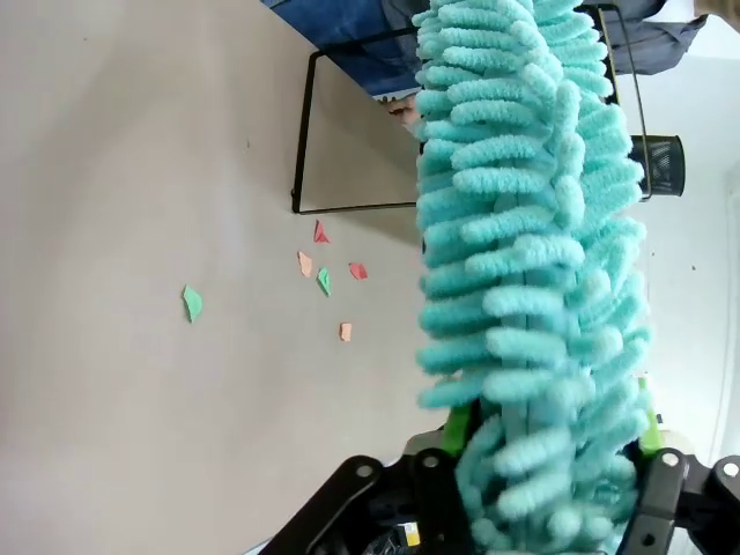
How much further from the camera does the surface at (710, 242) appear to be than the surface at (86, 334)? 856 mm
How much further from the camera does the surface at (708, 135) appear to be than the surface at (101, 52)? 826 mm
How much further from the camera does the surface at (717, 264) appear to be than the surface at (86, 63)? 887 mm
